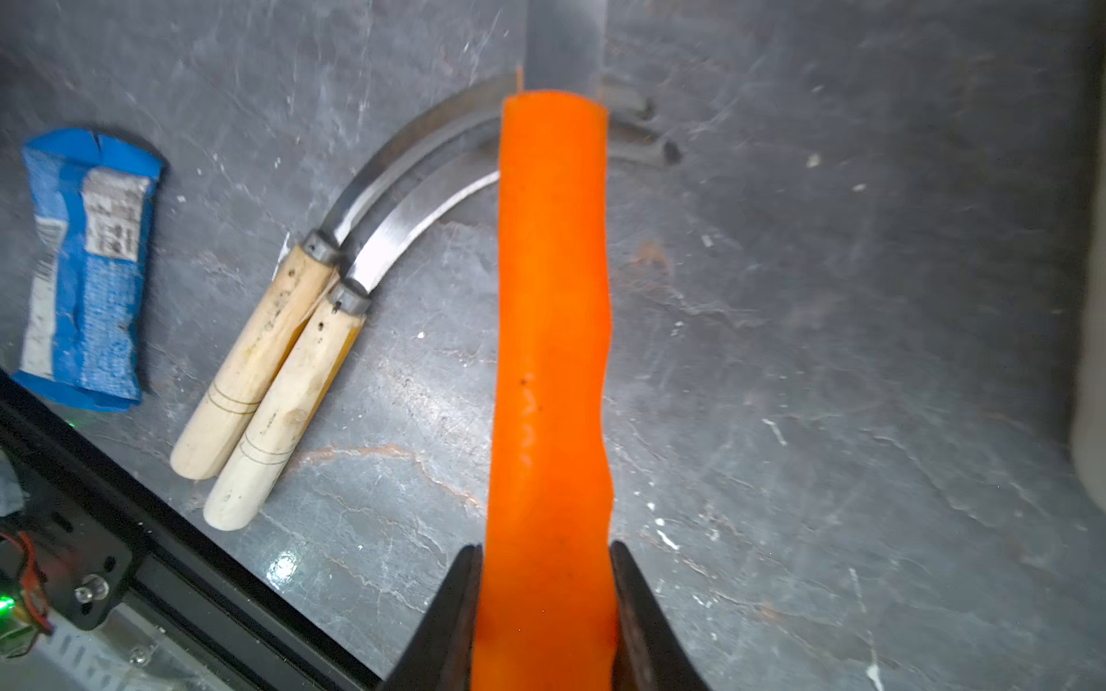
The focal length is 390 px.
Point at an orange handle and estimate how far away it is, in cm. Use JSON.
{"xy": [547, 617], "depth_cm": 6.5}
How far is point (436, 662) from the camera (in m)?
0.061
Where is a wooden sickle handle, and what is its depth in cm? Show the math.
Location: (224, 411)
Edges: (186, 476), (314, 259)
Span in the image = sqrt((314 - 186)^2 + (476 - 259)^2) = 252 px
Actual span ≈ 12.4 cm
Distance from the camera = focal length * actual span / span in the image = 390 * 12.4 / 252 = 19.2 cm
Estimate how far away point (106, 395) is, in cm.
20.9
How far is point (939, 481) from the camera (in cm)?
18.2
